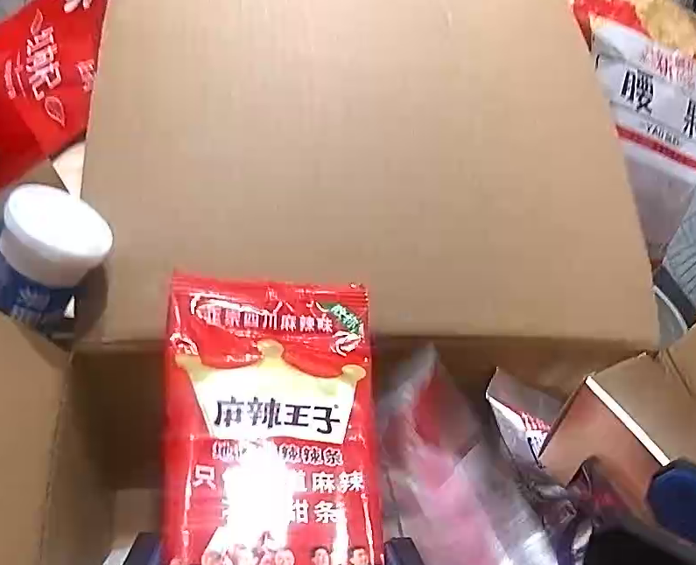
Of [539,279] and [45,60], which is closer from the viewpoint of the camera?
[539,279]

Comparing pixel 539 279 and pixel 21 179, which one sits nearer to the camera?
pixel 21 179

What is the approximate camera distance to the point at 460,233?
19.2 cm

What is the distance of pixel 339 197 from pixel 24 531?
13.9cm

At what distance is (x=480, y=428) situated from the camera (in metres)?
0.182

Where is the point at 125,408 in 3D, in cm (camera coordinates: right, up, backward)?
(-7.4, -4.0, -16.4)

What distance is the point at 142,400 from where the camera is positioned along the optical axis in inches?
6.47

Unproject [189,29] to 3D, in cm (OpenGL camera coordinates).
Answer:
(-5.6, 10.2, -18.9)

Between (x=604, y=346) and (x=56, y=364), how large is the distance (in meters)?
0.199

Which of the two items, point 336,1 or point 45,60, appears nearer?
point 336,1

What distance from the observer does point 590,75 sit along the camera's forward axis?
0.242 meters

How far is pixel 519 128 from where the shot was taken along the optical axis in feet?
0.705

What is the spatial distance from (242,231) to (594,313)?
13.9cm

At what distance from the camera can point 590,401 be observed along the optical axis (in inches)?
5.44

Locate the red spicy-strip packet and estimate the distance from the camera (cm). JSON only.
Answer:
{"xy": [272, 516], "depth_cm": 10.8}

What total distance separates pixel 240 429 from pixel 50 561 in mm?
59

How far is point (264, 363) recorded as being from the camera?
135 mm

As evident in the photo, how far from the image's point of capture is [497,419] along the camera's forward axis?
0.181 meters
